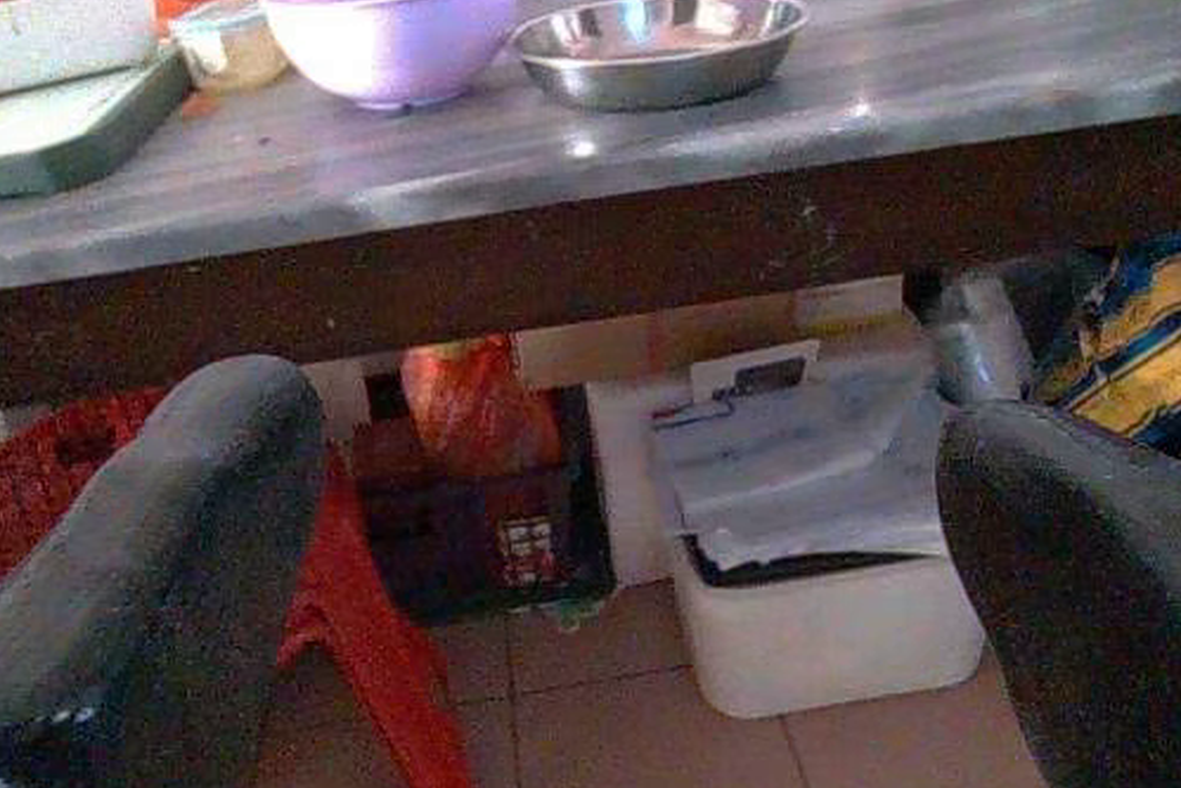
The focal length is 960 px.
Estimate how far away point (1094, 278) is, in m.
0.973
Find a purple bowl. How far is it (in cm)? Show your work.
Pixel: (401, 31)
Opposite edges: (284, 50), (514, 19)
Apparent size = √((514 - 284)² + (50 - 19)²) = 232 px
True size ≈ 11.8 cm
Depth = focal length · true size / apparent size = 960 · 11.8 / 232 = 48.8 cm
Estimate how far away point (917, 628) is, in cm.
95.1
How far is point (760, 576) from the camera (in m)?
0.899
